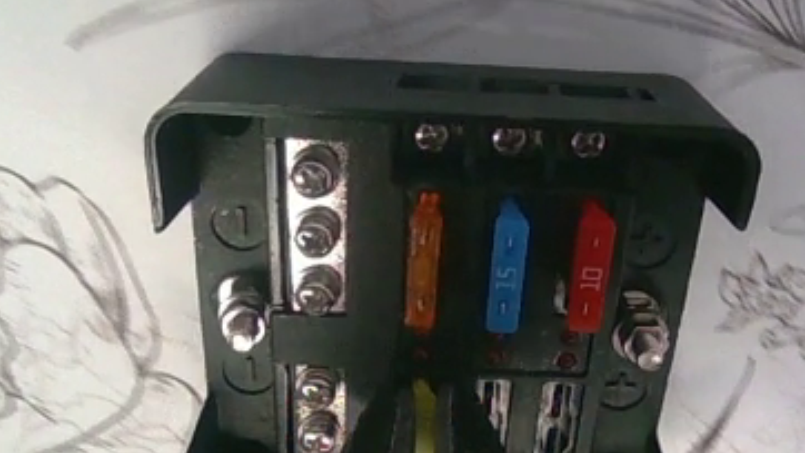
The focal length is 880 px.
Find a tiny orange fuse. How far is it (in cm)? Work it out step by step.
Pixel: (423, 229)
Edges: (421, 331), (426, 194)
Size in pixels = √((426 - 421)² + (331 - 194)²) = 137 px
Actual size ≈ 2.3 cm
Depth = focal length · actual size / size in pixels = 880 · 2.3 / 137 = 14.8 cm
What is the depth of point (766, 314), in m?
0.174
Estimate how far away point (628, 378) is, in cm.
15.7
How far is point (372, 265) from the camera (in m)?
0.143
